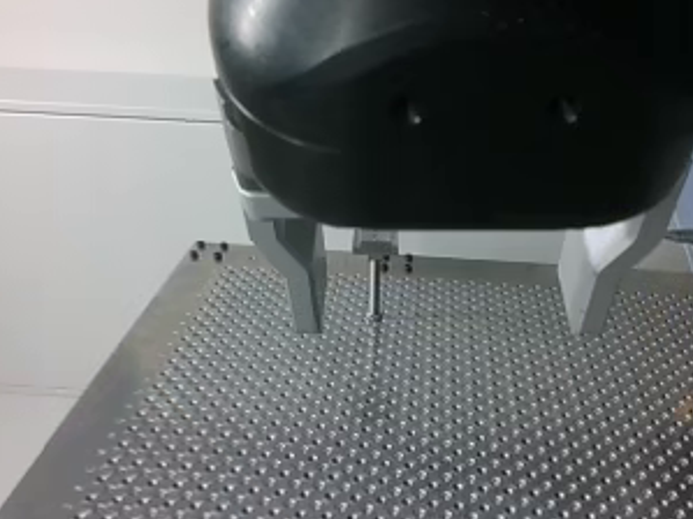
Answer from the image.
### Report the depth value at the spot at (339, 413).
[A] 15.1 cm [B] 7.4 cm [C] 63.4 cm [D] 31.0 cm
C

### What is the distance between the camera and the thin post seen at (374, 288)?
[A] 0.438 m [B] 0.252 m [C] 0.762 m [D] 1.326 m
C

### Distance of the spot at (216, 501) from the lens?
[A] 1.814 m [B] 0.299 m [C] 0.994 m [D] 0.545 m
D

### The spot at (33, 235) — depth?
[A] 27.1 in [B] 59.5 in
B

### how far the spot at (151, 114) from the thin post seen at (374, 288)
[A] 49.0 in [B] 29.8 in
B

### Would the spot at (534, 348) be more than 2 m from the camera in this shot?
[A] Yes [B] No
B

